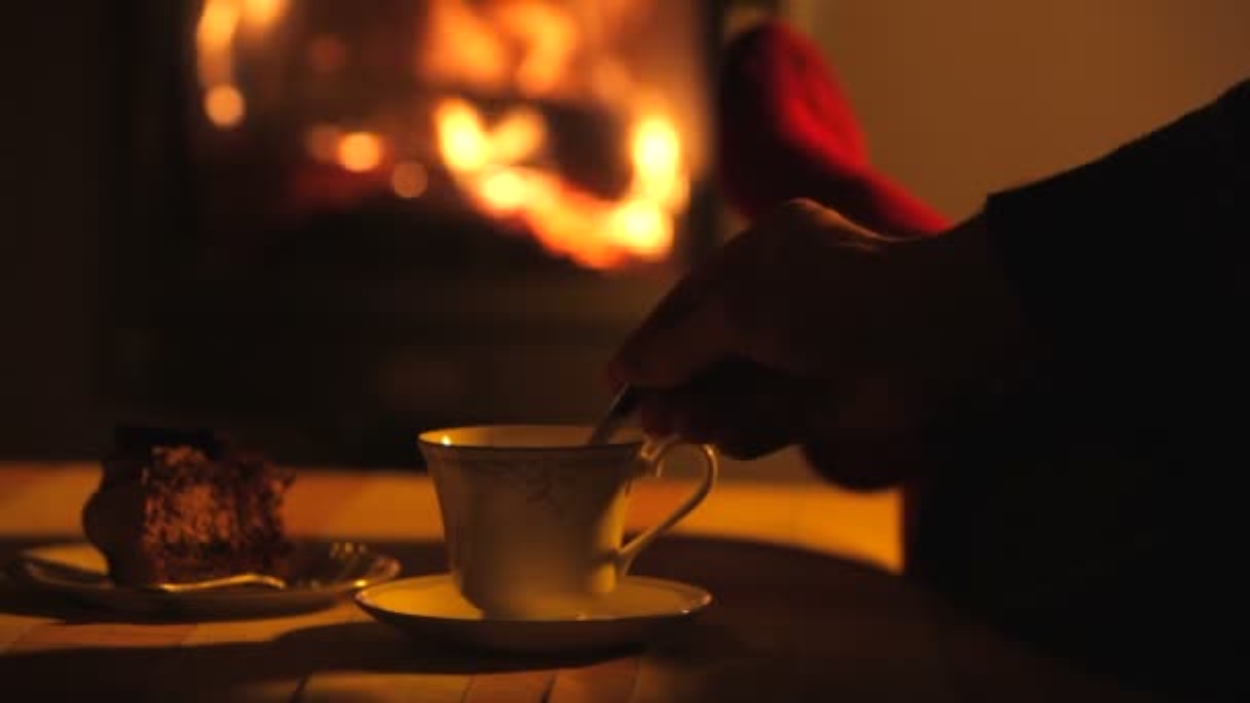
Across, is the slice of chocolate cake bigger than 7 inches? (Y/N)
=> N
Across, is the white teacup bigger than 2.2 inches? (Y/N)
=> Y
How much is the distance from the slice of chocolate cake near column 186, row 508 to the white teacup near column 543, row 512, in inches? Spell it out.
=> seven inches
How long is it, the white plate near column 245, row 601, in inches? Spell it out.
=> six inches
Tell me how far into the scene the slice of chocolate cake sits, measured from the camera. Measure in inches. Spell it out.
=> forty-five inches
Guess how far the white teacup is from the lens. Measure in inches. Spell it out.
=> forty-one inches
